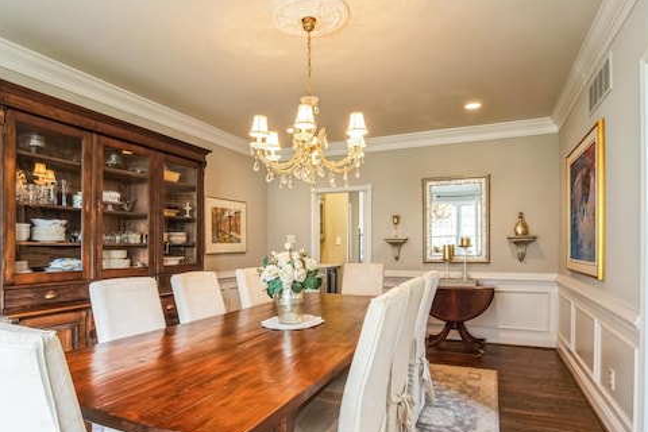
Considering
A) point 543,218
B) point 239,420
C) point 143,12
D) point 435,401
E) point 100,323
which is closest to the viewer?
point 239,420

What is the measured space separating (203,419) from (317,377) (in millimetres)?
477

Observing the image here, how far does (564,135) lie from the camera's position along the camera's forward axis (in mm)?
4418

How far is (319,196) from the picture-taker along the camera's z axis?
5.93m

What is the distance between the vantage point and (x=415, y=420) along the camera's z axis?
2.52 metres

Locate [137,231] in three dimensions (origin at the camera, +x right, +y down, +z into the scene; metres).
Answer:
(-1.60, 0.14, 3.47)

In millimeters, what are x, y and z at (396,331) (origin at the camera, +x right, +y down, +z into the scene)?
(283, 461, 1649)

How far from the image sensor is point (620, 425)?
8.01ft

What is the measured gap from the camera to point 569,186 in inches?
159

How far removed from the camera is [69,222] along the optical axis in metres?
2.90

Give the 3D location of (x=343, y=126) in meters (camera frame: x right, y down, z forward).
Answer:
(0.21, -1.02, 4.87)

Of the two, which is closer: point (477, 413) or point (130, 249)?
point (477, 413)

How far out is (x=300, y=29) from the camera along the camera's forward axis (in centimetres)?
267

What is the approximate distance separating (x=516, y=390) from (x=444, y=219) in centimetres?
231

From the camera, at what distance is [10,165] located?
8.02 ft

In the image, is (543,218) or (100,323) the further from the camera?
(543,218)

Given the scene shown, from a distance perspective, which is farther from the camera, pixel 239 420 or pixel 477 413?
pixel 477 413

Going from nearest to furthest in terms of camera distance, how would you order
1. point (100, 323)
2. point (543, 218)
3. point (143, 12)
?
point (100, 323) < point (143, 12) < point (543, 218)

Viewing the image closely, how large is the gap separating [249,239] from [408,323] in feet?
12.3

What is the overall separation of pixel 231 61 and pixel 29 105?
138cm

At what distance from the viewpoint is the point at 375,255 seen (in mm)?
5500

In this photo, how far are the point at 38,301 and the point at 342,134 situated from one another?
370 cm

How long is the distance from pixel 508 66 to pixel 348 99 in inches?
52.5
